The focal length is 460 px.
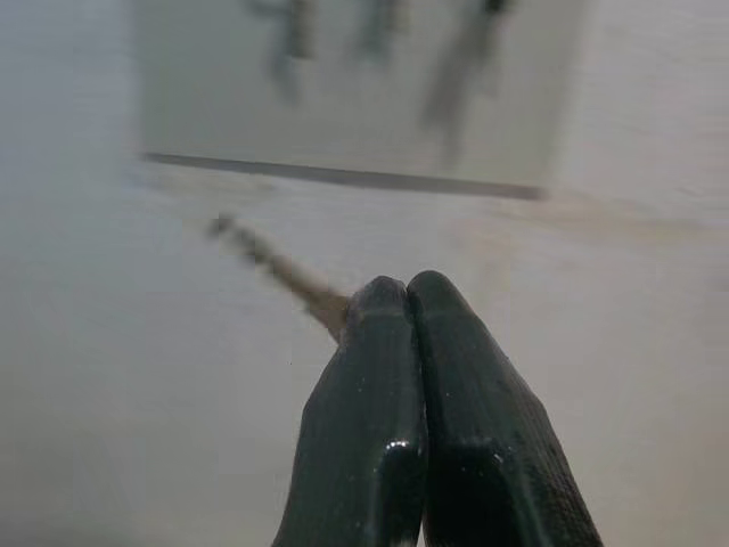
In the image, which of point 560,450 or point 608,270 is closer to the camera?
point 560,450

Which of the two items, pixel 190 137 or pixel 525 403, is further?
pixel 190 137

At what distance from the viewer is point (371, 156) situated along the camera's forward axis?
341mm

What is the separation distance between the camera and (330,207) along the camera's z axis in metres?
0.361

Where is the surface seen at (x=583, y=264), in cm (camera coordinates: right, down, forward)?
(17.5, -0.4, 36.7)

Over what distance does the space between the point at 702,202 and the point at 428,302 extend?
359 mm

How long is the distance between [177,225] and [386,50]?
0.213m

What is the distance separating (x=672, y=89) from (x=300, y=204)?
0.275m

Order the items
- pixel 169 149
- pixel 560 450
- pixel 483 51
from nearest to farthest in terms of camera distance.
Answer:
pixel 560 450 → pixel 483 51 → pixel 169 149

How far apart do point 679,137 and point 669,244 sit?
0.082m

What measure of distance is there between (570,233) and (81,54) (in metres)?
0.387

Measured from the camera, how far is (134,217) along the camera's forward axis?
380 mm

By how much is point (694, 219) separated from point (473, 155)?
177 mm

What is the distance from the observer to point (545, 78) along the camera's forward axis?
310mm

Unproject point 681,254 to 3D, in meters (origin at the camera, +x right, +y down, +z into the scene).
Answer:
(0.249, -0.012, 0.359)

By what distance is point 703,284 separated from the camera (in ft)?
1.206

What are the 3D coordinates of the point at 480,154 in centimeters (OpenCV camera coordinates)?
(8.4, -8.3, 33.3)

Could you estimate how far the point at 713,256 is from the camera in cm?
35.8

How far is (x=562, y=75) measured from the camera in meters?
0.309

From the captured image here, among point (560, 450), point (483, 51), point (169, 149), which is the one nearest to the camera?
point (560, 450)

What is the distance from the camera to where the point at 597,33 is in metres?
0.298

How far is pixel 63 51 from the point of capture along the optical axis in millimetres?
335

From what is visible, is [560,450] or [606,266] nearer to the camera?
[560,450]
